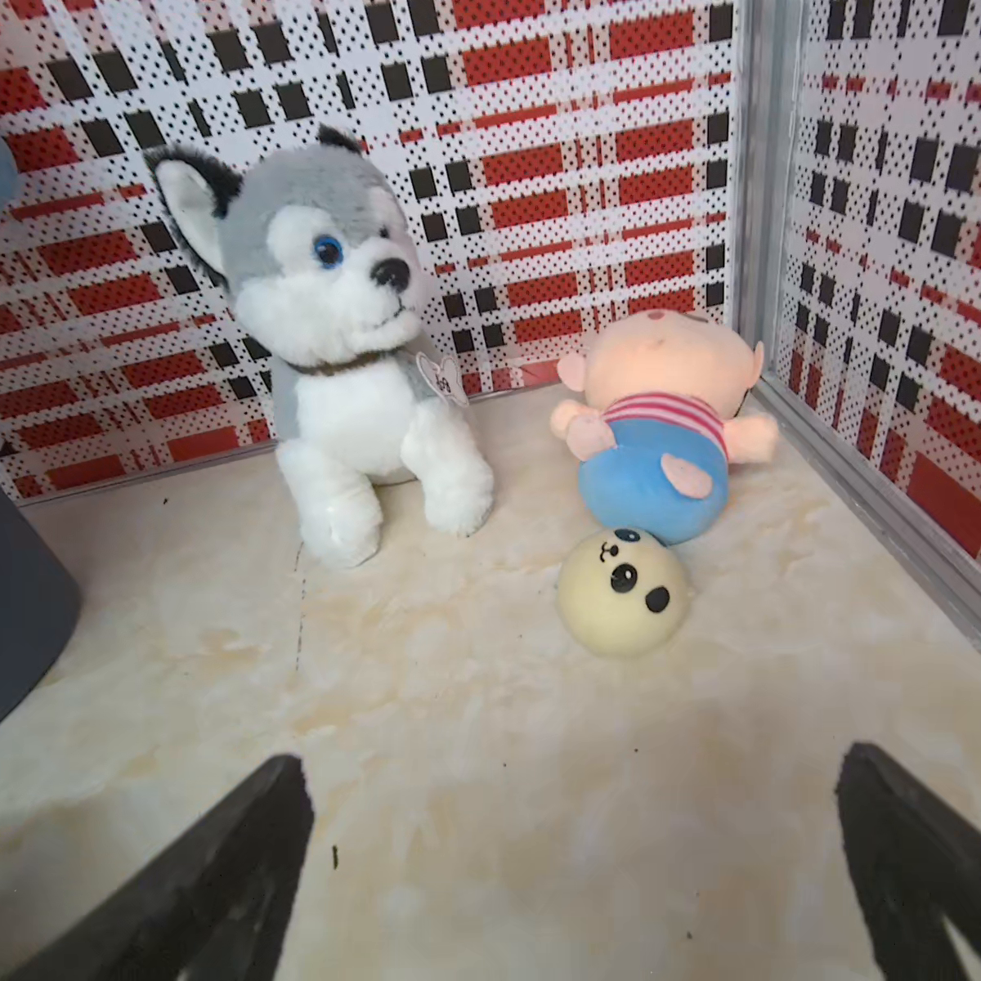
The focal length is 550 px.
the cream ball toy at pixel [624, 594] grasp width	65 millimeters
